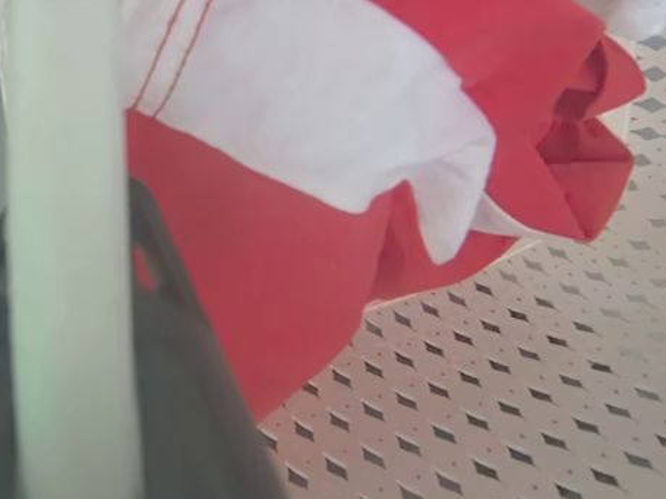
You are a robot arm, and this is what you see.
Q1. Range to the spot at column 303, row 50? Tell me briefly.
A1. The depth is 16.1 cm.

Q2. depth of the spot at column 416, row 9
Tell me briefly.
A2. 16.2 cm, roughly.

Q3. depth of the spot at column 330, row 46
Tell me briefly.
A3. The spot at column 330, row 46 sits about 16.1 cm away.

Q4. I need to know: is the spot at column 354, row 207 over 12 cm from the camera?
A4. yep

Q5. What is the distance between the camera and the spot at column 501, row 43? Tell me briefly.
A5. Close to 16.8 cm.

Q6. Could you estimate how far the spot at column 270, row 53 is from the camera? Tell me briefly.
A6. 15.9 cm, roughly.

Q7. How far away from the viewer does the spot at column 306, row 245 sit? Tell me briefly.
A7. 18.3 cm.

